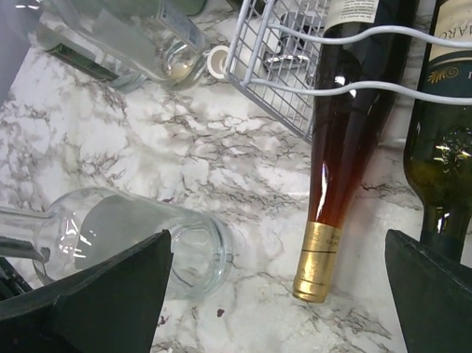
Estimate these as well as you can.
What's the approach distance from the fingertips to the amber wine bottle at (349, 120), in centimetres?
Around 14.3 cm forward.
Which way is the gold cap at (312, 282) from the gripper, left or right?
I'm going with right.
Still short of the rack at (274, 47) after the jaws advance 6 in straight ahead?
yes
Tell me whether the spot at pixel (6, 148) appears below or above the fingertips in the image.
The spot at pixel (6, 148) appears above the fingertips in the image.
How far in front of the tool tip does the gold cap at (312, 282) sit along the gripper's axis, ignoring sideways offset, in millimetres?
The gold cap at (312, 282) is 50 mm ahead.
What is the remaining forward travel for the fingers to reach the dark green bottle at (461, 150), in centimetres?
That'd be 9.0 cm.
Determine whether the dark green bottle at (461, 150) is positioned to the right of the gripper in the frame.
yes
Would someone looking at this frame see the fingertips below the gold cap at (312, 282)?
No.
